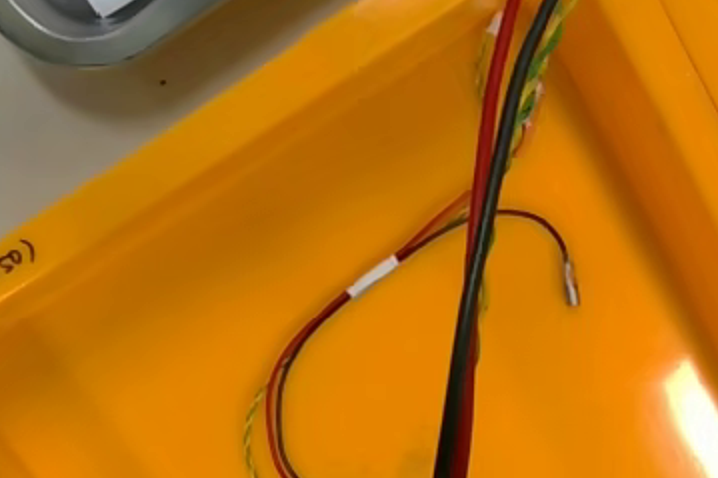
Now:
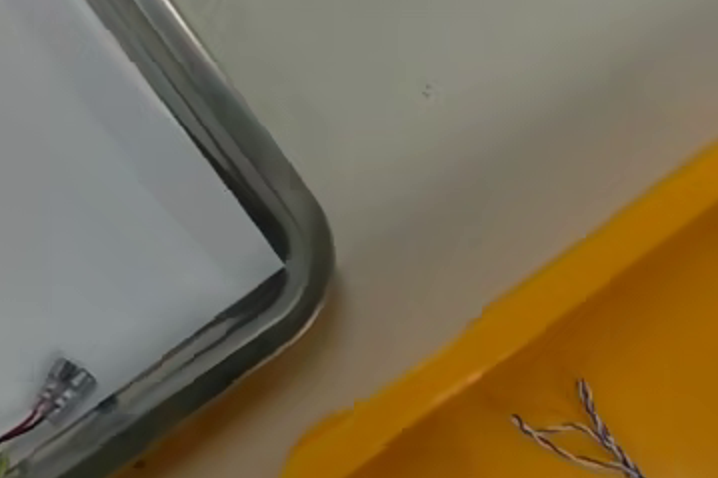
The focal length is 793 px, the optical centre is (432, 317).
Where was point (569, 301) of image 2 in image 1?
out of view
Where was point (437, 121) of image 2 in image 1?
out of view
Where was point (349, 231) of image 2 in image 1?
out of view
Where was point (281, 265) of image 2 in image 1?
out of view
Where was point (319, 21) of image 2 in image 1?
out of view
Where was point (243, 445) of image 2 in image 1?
out of view
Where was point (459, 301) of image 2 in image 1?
out of view
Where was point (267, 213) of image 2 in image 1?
out of view
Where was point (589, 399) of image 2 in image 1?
out of view
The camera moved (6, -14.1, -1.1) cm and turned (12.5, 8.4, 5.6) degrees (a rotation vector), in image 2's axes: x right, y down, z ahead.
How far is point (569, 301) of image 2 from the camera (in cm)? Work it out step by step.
Match in image 1: out of view, so can't triangulate
Depth ≈ 27.2 cm
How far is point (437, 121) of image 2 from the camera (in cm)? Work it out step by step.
Match in image 1: out of view, so can't triangulate
Depth ≈ 32.8 cm
